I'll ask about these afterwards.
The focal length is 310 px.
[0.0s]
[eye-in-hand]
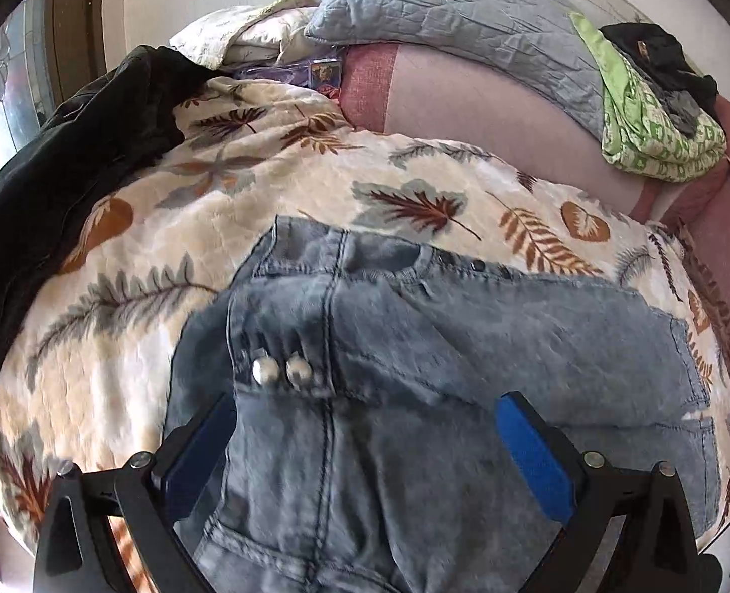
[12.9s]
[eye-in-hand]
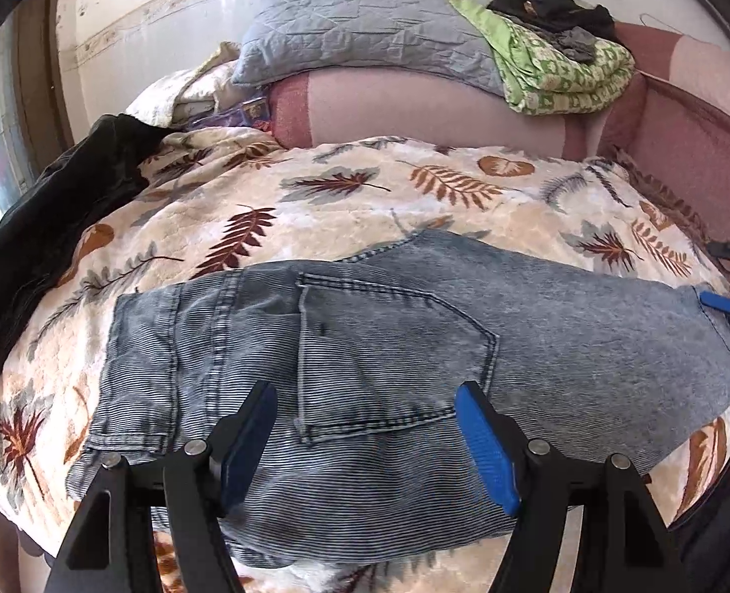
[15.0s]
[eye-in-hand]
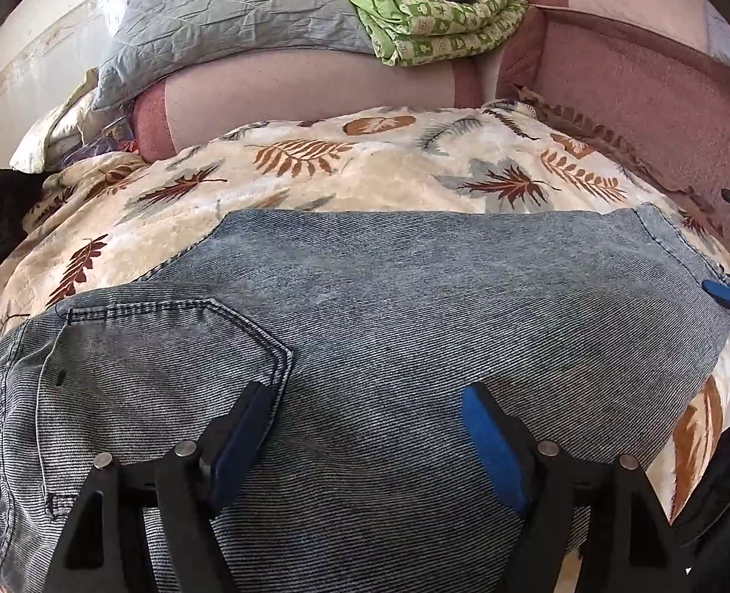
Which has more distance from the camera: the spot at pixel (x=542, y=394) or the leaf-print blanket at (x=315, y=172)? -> The leaf-print blanket at (x=315, y=172).
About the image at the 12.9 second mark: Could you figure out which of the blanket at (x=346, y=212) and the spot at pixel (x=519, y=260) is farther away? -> The blanket at (x=346, y=212).
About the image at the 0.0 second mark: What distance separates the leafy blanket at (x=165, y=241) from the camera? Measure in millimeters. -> 246mm.
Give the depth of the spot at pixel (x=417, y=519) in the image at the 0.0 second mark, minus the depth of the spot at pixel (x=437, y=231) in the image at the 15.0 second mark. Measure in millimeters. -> -56mm.
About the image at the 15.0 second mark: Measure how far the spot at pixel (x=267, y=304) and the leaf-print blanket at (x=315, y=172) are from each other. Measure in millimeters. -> 200mm.
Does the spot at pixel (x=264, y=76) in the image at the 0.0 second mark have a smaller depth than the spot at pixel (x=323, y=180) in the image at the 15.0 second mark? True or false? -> False.
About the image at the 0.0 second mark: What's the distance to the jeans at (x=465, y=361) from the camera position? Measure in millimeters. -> 179mm.
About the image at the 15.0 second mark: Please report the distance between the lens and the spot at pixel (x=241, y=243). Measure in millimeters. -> 191mm.
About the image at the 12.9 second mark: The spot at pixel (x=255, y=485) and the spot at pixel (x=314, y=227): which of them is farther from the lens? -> The spot at pixel (x=314, y=227).
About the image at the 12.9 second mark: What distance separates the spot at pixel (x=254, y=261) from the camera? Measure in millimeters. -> 286mm.
